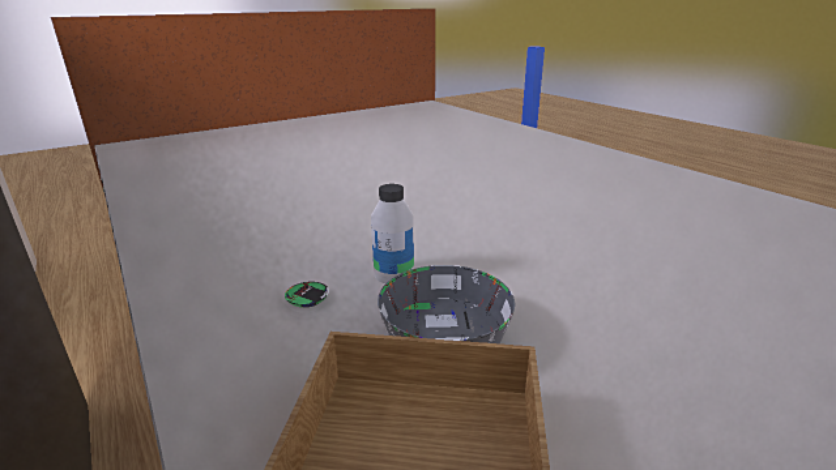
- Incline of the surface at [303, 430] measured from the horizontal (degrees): 90
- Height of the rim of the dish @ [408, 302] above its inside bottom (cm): 3.9
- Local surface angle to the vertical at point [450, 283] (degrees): 16
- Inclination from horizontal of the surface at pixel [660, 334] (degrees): 0
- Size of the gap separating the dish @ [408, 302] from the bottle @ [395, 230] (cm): 4.2
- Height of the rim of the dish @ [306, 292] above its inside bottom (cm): 0.6
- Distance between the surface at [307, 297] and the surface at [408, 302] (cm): 12.4
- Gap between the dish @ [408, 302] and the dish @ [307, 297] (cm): 8.4
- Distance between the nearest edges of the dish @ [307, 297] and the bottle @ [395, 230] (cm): 6.5
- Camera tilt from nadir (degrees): 64
